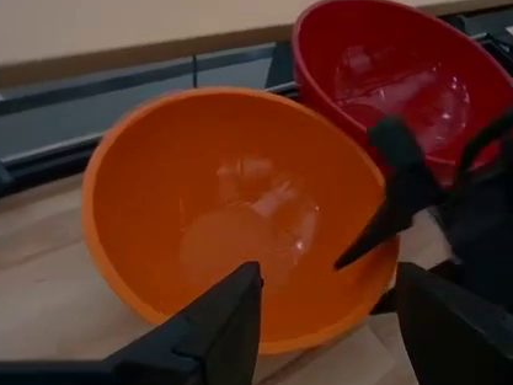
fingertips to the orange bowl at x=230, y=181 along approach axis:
9.7 in.
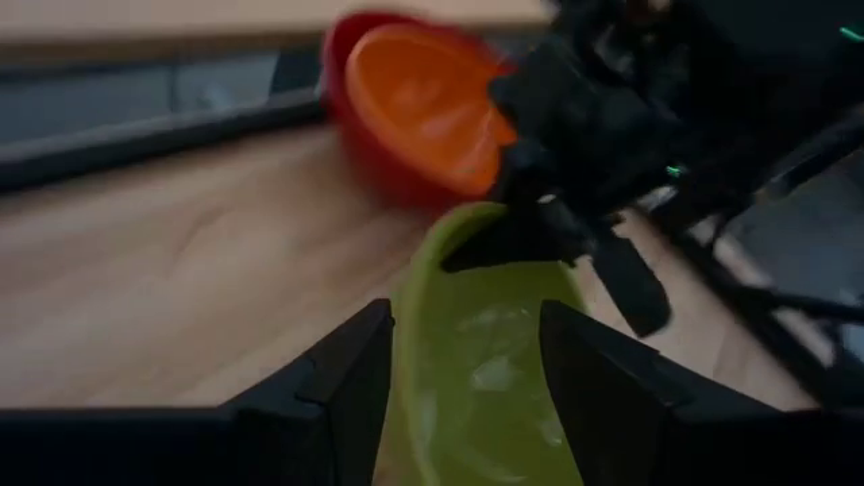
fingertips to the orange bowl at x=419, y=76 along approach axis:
16.9 in.
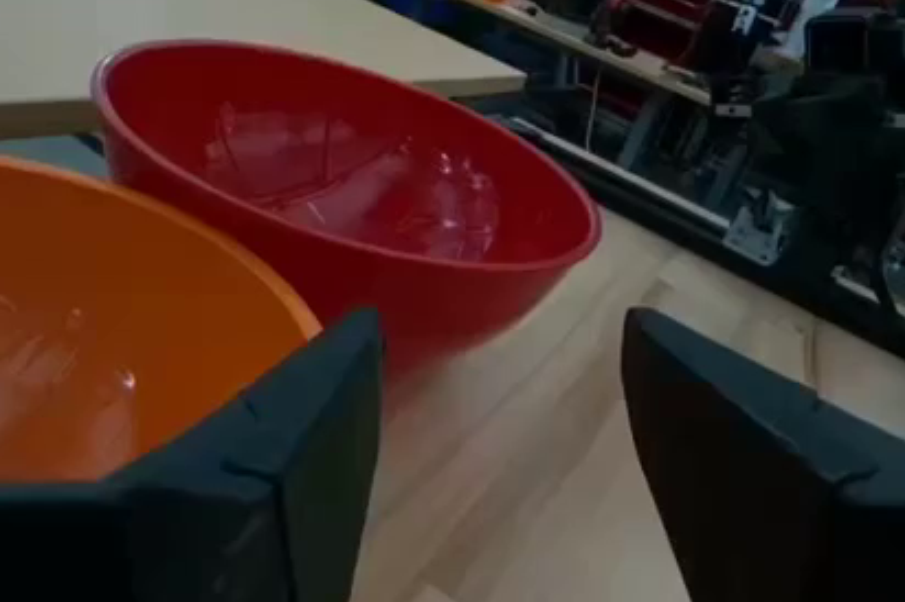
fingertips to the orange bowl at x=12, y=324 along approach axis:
5.4 in.
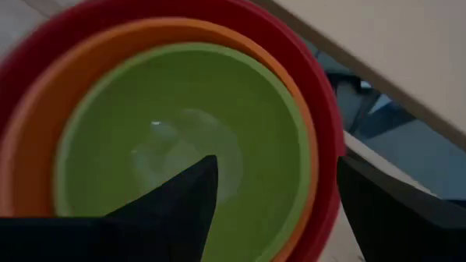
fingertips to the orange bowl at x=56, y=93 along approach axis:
3.8 in.
